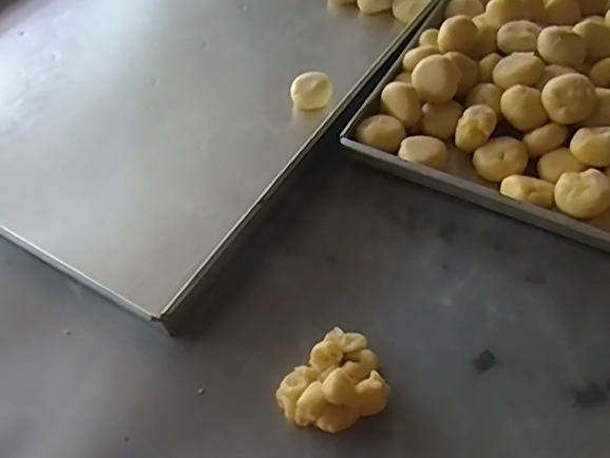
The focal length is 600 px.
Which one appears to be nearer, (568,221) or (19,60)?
(568,221)

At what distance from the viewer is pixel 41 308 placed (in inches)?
18.64

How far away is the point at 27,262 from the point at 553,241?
422 millimetres

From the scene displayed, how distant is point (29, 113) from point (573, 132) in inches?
20.34

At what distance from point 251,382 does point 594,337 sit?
0.243 metres

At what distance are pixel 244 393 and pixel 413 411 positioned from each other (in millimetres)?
115

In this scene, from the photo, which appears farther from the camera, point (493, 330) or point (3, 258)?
point (3, 258)

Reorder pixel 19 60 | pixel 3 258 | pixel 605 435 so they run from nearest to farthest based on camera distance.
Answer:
pixel 605 435
pixel 3 258
pixel 19 60

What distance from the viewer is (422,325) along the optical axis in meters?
0.440

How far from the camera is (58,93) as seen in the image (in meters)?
0.629

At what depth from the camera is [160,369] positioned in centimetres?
42.9

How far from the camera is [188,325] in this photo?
45.0cm

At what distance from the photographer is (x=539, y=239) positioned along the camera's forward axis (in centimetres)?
47.0

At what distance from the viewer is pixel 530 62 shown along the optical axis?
53.3cm

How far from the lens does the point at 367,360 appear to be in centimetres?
41.3

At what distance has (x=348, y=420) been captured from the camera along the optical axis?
392mm

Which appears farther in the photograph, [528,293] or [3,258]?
[3,258]

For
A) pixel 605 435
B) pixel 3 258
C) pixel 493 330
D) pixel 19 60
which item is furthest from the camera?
pixel 19 60

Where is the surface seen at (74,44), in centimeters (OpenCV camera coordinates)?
(-25.5, -20.4, 66.8)

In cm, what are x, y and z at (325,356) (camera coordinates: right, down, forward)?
(1.4, 8.7, 41.3)

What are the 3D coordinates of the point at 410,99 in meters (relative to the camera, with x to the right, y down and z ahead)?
(0.094, -0.116, 0.541)

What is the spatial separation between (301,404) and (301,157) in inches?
8.32
